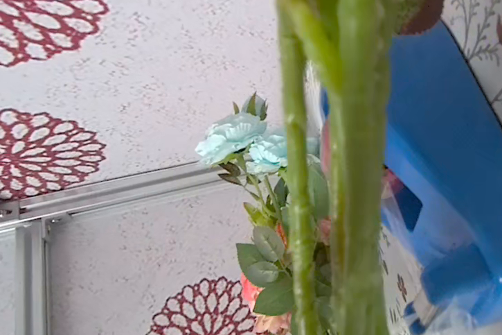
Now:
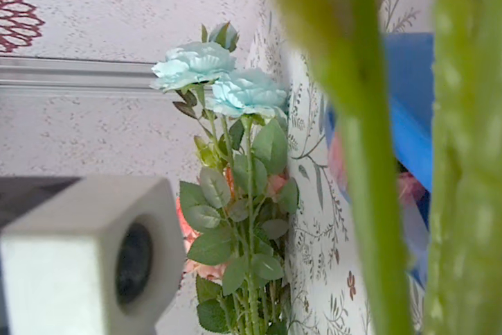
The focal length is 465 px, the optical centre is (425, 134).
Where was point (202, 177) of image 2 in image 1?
[255, 236]
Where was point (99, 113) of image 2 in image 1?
[165, 217]
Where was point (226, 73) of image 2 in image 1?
[259, 135]
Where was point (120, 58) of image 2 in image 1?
[175, 162]
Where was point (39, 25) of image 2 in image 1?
[101, 148]
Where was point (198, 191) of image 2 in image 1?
[254, 249]
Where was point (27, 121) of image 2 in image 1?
[106, 239]
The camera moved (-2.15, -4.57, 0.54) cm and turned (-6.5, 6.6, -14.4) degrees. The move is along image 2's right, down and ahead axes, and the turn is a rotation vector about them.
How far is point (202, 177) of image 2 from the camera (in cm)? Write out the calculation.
Same point in image 1: (255, 236)
Lens distortion: small, but non-square pixels can throw off triangulation
Depth by eye: about 43.5 cm
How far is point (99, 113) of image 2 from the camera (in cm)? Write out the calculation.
Same point in image 1: (165, 217)
Lens distortion: small, but non-square pixels can throw off triangulation
Depth by eye: about 68.9 cm
